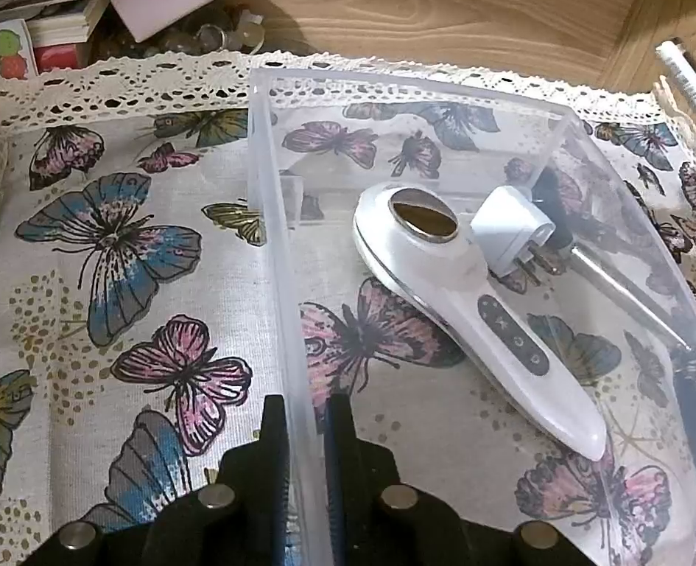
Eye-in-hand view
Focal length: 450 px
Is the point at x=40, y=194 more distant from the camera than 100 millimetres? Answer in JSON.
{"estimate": true}

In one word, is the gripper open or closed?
Open

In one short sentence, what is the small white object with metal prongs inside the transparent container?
It is a power plug adapter.

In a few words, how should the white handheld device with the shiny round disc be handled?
Grip the handle gently; avoid the disc.

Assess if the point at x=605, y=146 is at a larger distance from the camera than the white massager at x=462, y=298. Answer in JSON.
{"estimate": true}

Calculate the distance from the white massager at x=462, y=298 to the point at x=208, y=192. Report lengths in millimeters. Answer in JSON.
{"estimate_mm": 136}

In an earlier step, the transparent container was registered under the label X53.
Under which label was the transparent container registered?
Label X53

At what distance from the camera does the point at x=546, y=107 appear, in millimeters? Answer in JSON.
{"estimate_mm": 199}

